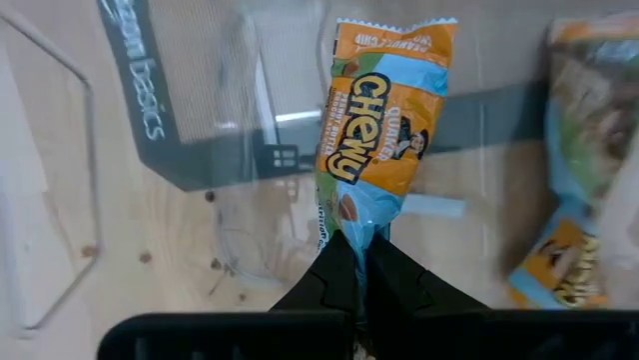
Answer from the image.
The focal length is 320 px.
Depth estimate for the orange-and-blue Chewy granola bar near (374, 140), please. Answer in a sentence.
The orange-and-blue Chewy granola bar near (374, 140) appears at a camera distance of 9.6 centimetres.
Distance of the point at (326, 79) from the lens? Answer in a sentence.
Along the camera's viewing axis, the point at (326, 79) is 15.5 centimetres out.
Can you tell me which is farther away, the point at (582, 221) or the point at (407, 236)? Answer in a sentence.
Measured from the camera, the farther of the point at (582, 221) and the point at (407, 236) is the point at (407, 236).
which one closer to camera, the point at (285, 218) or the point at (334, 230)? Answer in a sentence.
Out of the point at (285, 218) and the point at (334, 230), closest to the camera is the point at (334, 230).
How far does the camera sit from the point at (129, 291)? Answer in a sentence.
The point at (129, 291) lies at roughly 18.7 centimetres from the camera.
